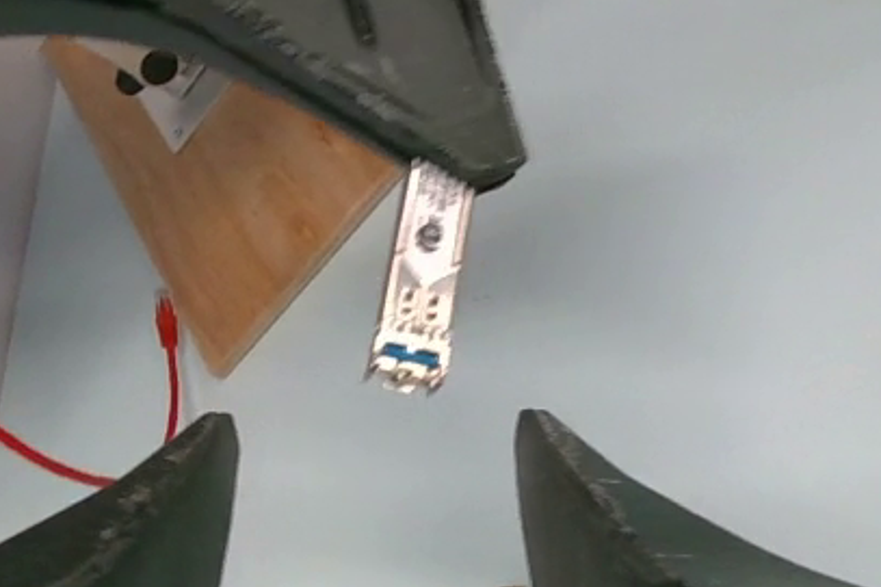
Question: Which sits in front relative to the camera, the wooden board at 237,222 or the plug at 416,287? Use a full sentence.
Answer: Of the wooden board at 237,222 and the plug at 416,287, nearest the camera position is the plug.

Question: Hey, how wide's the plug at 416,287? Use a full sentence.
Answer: For the plug at 416,287, the width is 14 mm.

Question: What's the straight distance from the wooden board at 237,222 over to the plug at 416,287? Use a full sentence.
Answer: From the wooden board at 237,222 to the plug at 416,287 it is 424 mm.

